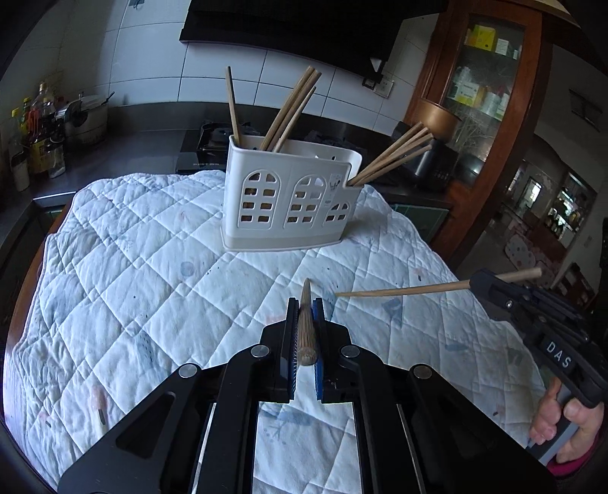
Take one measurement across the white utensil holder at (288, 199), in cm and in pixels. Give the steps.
Real size ≈ 15.5 cm
Edge pixels: (288, 249), (297, 141)
Size in pixels = √((297 - 288)² + (249 - 141)²) = 108 px
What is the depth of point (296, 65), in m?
0.788
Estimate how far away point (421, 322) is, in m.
0.295
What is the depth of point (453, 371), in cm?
23.4
